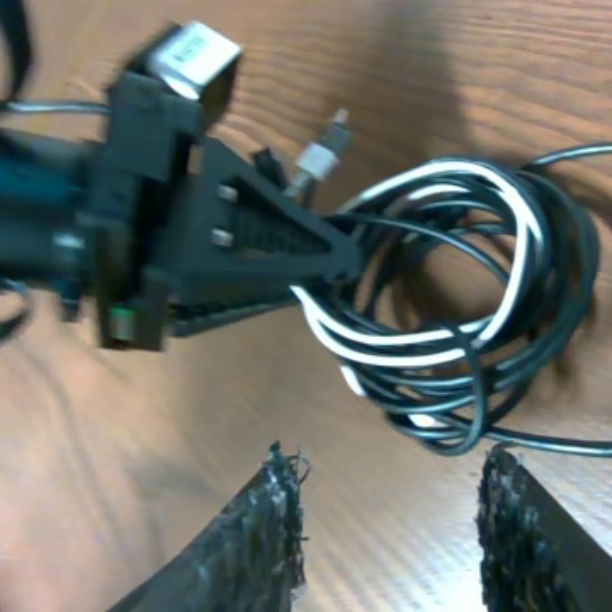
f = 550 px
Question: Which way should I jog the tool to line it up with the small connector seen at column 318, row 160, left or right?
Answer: left

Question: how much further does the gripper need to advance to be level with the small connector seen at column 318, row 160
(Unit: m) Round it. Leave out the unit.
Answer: 0.19

